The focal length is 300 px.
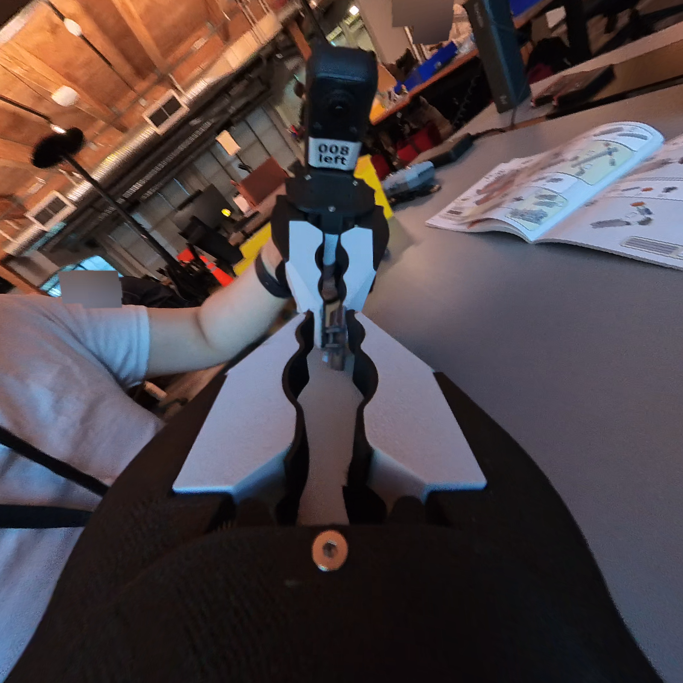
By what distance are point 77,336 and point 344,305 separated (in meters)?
0.37

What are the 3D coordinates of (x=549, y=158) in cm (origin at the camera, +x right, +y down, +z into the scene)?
(20.6, -18.1, 30.4)

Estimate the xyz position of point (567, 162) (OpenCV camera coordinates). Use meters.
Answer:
(0.198, -0.157, 0.269)

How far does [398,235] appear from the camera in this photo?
0.45 m

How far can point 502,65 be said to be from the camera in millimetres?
520

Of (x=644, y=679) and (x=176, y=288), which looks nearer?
(x=644, y=679)

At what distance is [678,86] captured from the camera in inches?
11.53

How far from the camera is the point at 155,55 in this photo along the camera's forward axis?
13.964ft

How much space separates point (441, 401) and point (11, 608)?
1.037 feet

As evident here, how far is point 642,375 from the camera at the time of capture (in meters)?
0.14

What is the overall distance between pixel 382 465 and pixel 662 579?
0.11 m

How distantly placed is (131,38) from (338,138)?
6.07 metres

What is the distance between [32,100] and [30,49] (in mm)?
691

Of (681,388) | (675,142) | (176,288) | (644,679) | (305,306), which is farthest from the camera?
(176,288)

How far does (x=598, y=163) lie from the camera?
253 mm

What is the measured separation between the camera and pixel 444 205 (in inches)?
16.87

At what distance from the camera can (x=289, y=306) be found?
0.50m

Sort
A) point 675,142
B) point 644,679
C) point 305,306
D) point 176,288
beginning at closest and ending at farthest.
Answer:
point 644,679, point 305,306, point 675,142, point 176,288

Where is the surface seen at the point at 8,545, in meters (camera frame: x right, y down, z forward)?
(-0.241, 0.147, 0.215)

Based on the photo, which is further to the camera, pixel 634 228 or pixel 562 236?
pixel 562 236

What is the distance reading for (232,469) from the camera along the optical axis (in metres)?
0.07

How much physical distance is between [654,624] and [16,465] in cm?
40.7

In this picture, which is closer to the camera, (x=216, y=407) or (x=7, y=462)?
(x=216, y=407)
